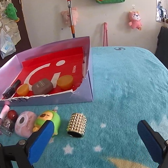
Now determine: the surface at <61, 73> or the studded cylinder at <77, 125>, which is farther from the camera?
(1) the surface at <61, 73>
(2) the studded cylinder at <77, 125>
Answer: (1)
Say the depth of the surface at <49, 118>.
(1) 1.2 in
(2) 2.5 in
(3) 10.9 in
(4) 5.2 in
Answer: (4)
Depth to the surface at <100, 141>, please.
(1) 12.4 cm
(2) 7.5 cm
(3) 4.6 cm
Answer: (1)
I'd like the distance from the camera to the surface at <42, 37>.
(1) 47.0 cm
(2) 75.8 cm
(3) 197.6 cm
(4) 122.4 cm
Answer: (4)
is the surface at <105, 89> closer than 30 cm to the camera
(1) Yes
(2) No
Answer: (1)
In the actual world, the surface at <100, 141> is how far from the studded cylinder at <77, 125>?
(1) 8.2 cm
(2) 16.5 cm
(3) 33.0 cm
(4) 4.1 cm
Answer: (4)
